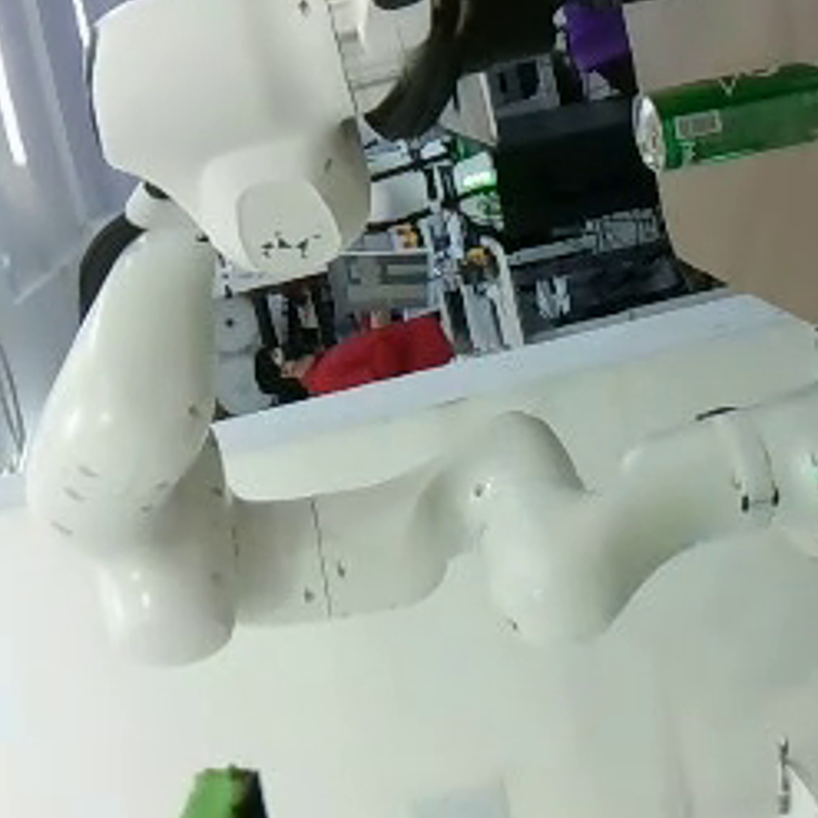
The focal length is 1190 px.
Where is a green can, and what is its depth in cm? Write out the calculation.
Position in the image: (796, 104)
Opposite edges: (734, 73), (750, 155)
Size in the image = √((750 - 734)² + (155 - 73)²) = 84 px
True size ≈ 5.2 cm
Distance = focal length × true size / size in the image = 1190 × 5.2 / 84 = 73.7 cm
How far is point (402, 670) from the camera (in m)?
2.121
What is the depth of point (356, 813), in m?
2.194
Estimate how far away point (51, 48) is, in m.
5.892
